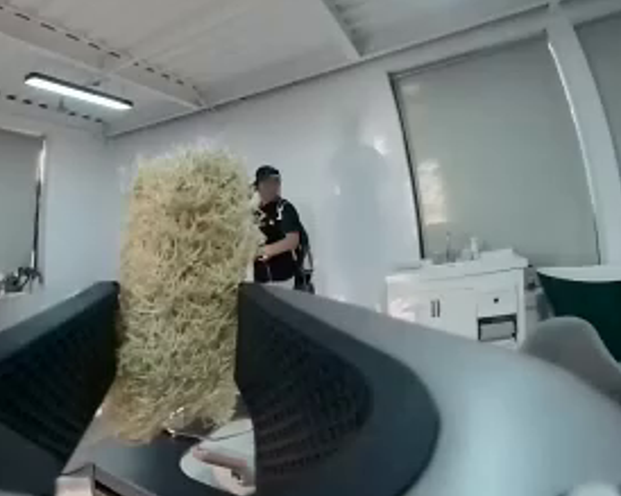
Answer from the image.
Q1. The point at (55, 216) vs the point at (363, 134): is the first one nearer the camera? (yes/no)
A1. no

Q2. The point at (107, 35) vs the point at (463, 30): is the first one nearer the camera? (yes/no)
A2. yes

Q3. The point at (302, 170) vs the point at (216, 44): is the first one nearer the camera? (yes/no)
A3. no

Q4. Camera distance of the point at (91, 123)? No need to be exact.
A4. roughly 3.9m

